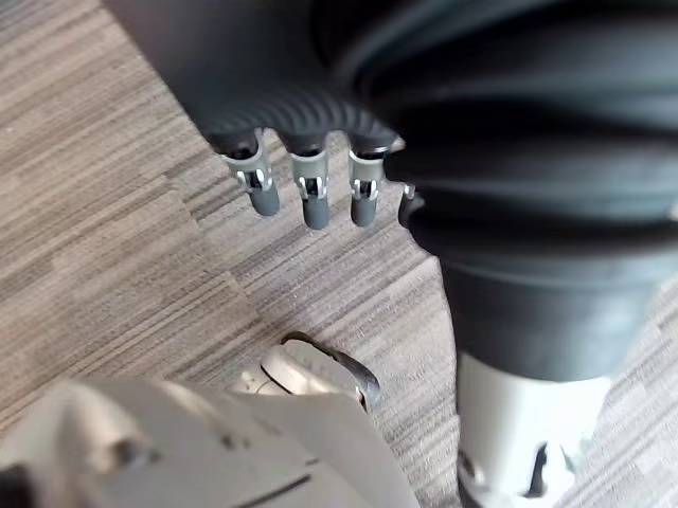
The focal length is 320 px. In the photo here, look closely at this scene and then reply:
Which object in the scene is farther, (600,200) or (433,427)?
(433,427)

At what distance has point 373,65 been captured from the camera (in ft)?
0.197

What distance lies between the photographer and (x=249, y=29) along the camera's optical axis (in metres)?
0.068

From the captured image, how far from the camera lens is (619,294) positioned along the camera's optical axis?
0.240 ft

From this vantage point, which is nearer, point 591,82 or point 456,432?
point 591,82

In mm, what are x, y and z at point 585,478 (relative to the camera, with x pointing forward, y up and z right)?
(516, -347, 386)

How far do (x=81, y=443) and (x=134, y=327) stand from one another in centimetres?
44.8

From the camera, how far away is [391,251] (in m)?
0.526

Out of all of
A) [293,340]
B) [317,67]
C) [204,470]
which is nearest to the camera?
[317,67]

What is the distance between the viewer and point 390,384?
1.642 feet

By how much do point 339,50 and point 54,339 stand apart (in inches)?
23.81

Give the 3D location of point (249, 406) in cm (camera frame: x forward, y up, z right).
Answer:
(16.8, -7.4, -5.2)

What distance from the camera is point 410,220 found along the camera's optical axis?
0.085 m

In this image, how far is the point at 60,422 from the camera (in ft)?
0.336

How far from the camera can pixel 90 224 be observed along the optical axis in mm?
487

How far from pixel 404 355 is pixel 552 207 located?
0.471m

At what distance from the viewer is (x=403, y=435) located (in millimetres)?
494

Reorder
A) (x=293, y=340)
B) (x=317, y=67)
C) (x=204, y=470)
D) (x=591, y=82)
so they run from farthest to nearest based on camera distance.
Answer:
(x=293, y=340)
(x=204, y=470)
(x=317, y=67)
(x=591, y=82)

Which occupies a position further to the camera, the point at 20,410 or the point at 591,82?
the point at 20,410

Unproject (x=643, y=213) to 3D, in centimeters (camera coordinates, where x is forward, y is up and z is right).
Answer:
(6.4, 1.1, 6.0)

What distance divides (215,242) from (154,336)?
164 millimetres

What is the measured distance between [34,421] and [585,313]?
0.172 metres

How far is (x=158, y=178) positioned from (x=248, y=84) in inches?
20.07
